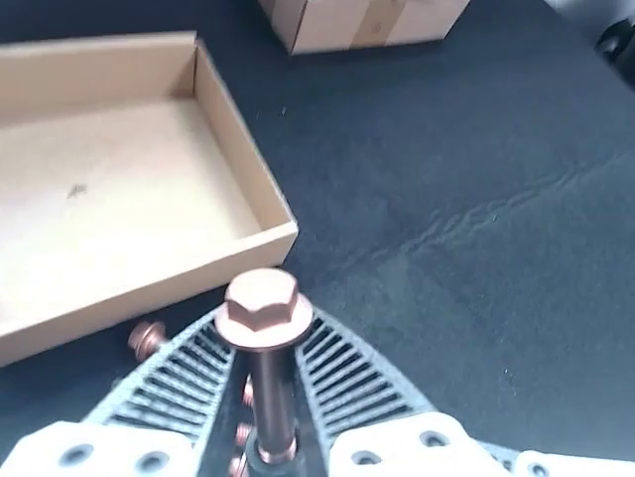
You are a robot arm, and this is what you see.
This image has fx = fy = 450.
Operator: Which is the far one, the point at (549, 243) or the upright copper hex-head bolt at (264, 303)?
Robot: point at (549, 243)
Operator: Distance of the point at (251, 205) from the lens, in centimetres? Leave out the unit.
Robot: 25
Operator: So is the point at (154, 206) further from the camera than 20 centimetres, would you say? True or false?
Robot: True.
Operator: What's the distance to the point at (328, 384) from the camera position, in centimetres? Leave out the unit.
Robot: 9
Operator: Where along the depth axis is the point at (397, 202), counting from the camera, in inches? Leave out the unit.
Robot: 11
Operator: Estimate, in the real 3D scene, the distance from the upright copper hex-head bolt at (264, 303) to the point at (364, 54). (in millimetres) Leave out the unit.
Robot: 304
